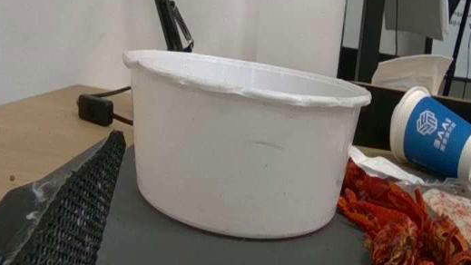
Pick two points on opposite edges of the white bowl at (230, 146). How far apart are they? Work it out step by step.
Physical size ≈ 17.1 cm
Opposite edges: (134, 131), (344, 165)
Apparent size = √((344 - 134)² + (165 - 131)²) = 213 px
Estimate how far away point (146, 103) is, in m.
0.34
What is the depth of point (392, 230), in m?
0.33
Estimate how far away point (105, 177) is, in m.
0.12
